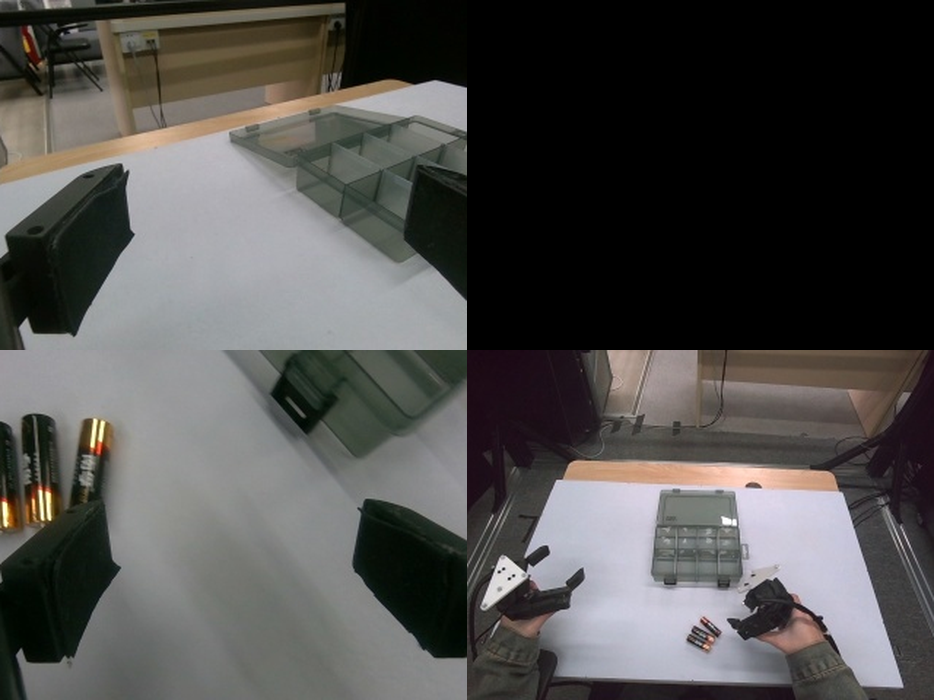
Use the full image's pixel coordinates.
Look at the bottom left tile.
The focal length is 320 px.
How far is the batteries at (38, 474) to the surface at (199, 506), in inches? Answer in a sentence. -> A straight line from the batteries at (38, 474) to the surface at (199, 506) would be 2.7 in long.
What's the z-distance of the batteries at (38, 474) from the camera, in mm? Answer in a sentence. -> From where the picture was taken, the batteries at (38, 474) is about 128 mm away.
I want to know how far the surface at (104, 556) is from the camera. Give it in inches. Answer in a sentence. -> The distance from the camera to the surface at (104, 556) is 3.7 in.
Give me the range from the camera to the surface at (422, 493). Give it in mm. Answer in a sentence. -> Seen from the camera, the surface at (422, 493) lies at a depth of 156 mm.
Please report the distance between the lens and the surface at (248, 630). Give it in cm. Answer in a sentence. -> The surface at (248, 630) has a depth from the camera of 13.8 cm.
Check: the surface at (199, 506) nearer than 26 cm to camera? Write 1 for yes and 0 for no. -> 1
